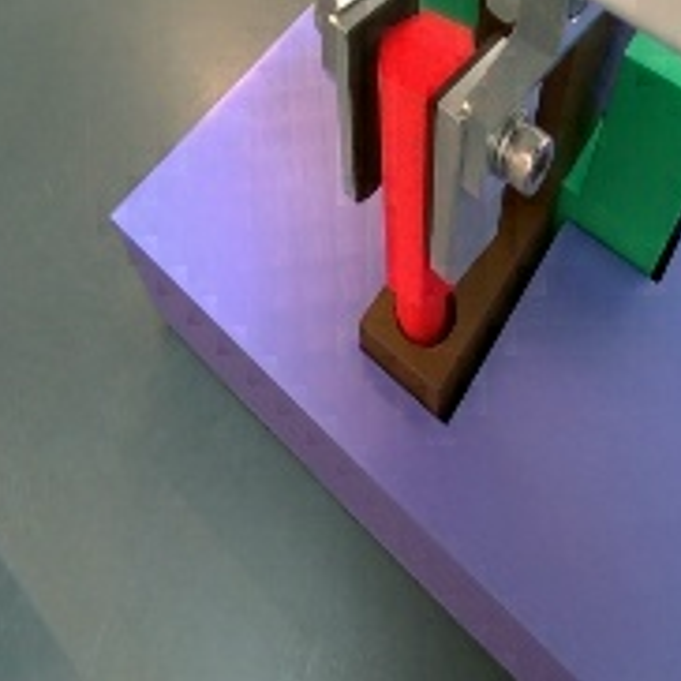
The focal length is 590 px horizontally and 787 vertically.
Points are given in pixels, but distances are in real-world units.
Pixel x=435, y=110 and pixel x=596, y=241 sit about 0.10 m from each other.
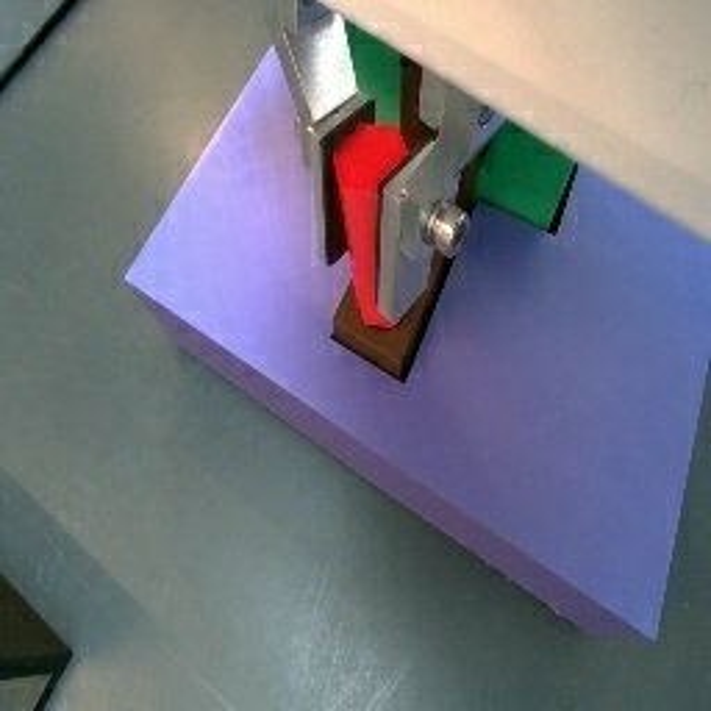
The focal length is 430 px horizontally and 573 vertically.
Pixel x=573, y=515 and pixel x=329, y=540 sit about 0.11 m from each other.
